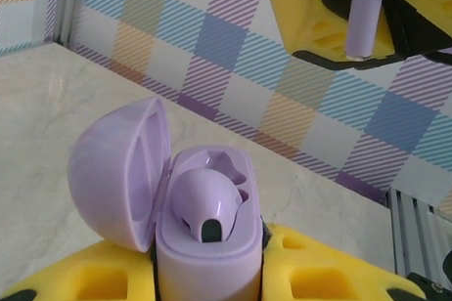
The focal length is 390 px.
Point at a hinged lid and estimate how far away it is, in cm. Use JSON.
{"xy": [120, 156], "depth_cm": 6.6}
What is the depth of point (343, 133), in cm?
70.2
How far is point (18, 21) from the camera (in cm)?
72.4
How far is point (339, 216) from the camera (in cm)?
57.5
